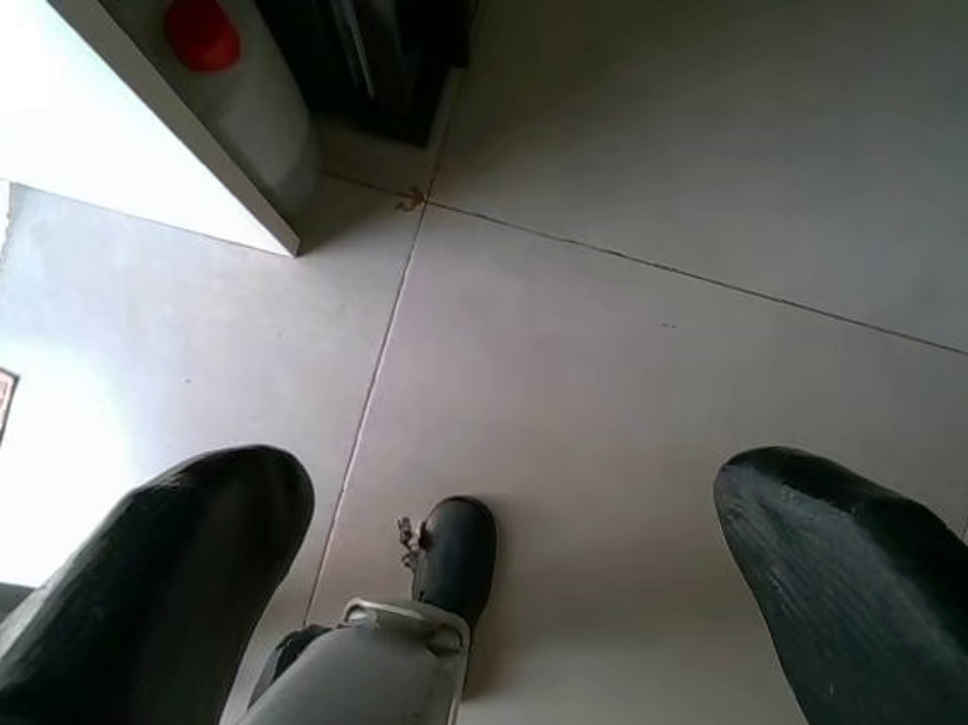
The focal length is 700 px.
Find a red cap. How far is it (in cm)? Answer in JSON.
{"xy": [206, 33], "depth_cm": 44.3}
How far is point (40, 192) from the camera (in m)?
0.696
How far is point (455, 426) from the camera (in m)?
0.690
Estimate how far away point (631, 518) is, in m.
0.688
